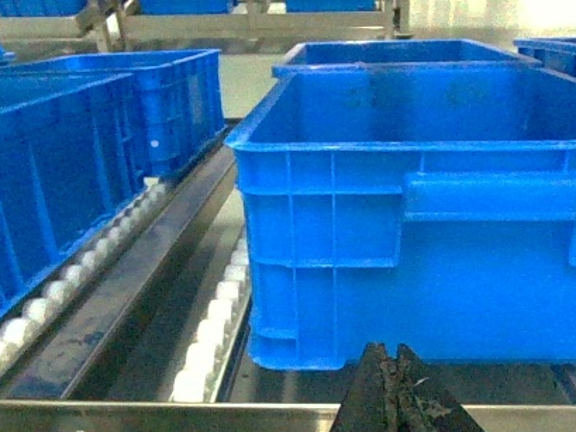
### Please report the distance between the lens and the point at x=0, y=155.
50.4cm.

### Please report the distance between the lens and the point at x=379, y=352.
9.6cm.

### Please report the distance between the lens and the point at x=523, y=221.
34.9cm.

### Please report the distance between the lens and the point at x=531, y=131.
71.5cm.

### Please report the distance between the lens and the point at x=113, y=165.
75.8cm.

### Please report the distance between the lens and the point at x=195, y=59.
101.5cm.

